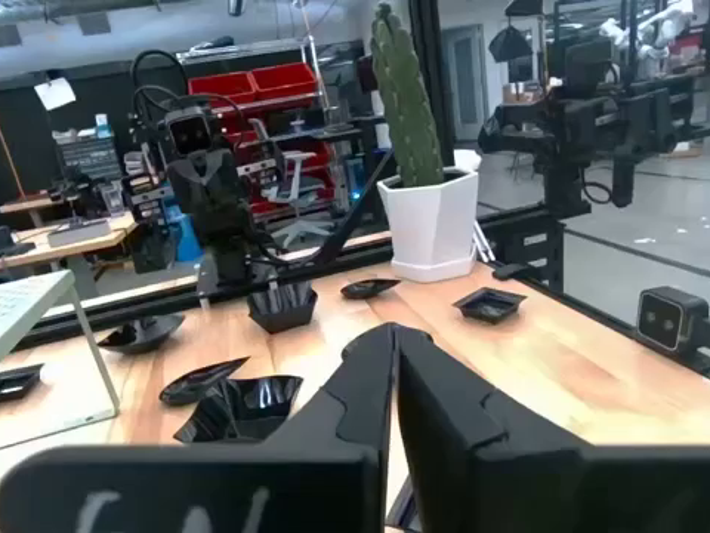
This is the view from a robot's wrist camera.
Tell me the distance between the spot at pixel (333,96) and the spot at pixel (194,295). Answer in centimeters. About 337 centimeters.
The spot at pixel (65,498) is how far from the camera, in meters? Roughly 0.03 meters.
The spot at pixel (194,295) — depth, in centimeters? About 73 centimeters from the camera.
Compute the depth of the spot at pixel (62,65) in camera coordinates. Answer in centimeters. Roughly 334 centimeters from the viewpoint.
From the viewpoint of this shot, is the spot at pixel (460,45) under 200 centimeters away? no
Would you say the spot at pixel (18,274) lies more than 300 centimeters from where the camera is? no
